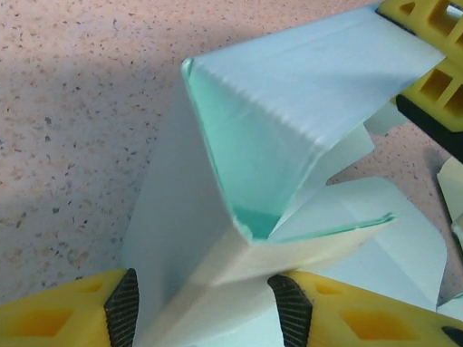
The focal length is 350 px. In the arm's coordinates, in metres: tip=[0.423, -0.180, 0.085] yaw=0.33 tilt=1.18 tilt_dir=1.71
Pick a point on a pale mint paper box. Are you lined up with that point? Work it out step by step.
Pale mint paper box: pixel (303, 96)
Going straight down, the gripper lands at: (208, 288)
Offset right in the image ≈ 0.003 m
Offset up in the image ≈ 0.028 m
Image right, in the arm's axes = (cos(yaw), sin(yaw)) = (cos(0.33), sin(0.33)) = (0.946, 0.324)
Image up, in the arm's axes = (-sin(yaw), cos(yaw)) = (-0.324, 0.946)
Move = offset right × image right + offset up × image up = 0.003 × (0.946, 0.324) + 0.028 × (-0.324, 0.946) = (-0.006, 0.027) m
Target = tip + move = (0.423, -0.180) + (-0.006, 0.027) = (0.417, -0.153) m
Distance to move = √((-0.006)² + 0.027²) = 0.028 m
Lined up (within 0.02 m)? 0.028 ≥ 0.02, so no
